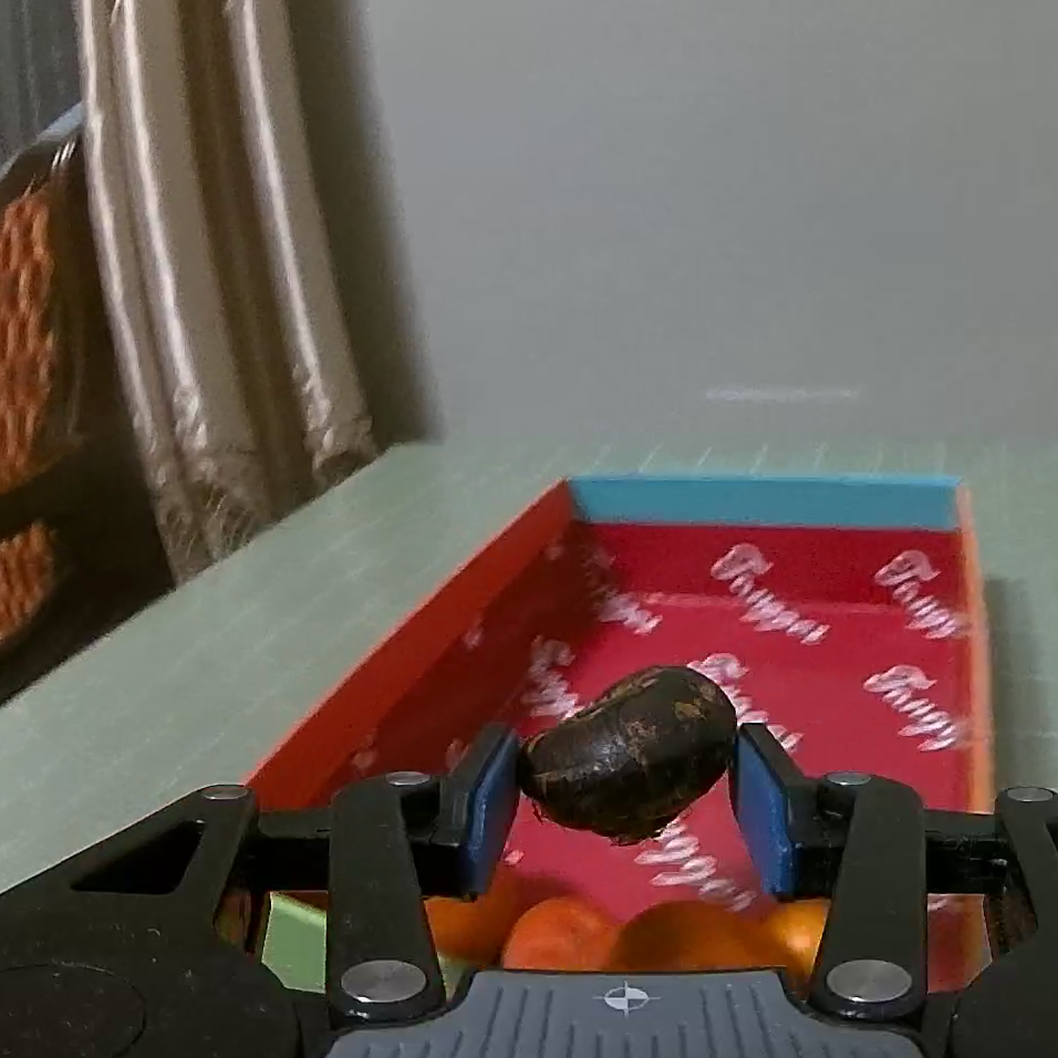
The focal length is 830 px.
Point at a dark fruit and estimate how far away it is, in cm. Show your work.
Position in the image: (624, 765)
Edges: (548, 816), (726, 697)
Size in pixels = √((726 − 548)² + (816 − 697)²) = 214 px
Physical size ≈ 3.8 cm
Distance from the camera = focal length × physical size / size in pixels = 830 × 3.8 / 214 = 14.7 cm
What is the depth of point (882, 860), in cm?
8.1
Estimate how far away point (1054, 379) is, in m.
0.512
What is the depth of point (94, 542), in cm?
69.8
